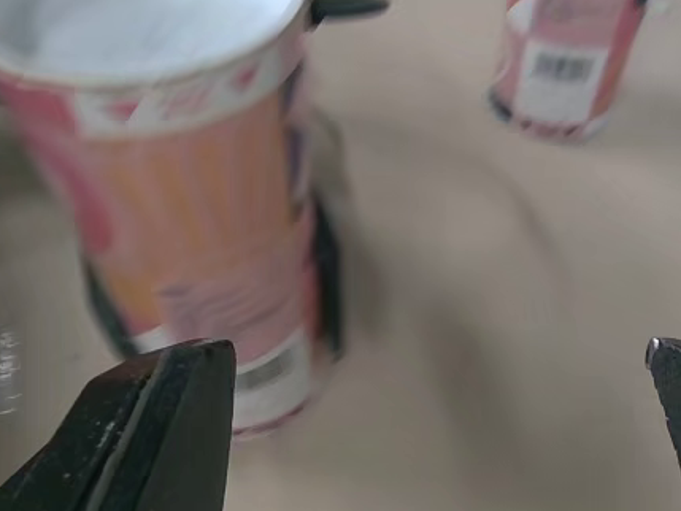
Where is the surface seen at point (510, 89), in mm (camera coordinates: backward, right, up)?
(-325, 89, 87)

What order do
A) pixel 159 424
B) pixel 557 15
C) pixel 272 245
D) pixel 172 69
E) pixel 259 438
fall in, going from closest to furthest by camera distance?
pixel 159 424
pixel 172 69
pixel 272 245
pixel 259 438
pixel 557 15

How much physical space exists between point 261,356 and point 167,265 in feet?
0.157

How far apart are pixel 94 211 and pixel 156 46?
37 mm

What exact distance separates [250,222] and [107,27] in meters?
0.048

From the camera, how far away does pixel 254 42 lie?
0.391 ft

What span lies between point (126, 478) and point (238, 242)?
0.089 m

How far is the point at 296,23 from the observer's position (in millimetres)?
131

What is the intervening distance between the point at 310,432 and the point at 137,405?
0.155 meters

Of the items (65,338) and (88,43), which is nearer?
(88,43)

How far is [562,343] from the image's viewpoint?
0.237 meters

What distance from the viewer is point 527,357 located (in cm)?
23.3

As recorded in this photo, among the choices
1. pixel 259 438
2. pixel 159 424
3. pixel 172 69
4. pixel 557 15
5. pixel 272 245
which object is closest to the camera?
pixel 159 424

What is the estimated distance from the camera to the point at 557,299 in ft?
0.832

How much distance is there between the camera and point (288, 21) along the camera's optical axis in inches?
5.00

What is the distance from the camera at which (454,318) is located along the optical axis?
0.247 meters

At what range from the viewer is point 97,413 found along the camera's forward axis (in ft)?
0.223

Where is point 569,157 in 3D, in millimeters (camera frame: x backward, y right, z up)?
(-318, 119, 51)

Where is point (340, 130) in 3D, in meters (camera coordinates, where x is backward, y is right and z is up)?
(-0.331, 0.001, 0.065)

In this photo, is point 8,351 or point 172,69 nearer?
point 172,69

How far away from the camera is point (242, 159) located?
132 mm

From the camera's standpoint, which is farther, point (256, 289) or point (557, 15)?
point (557, 15)
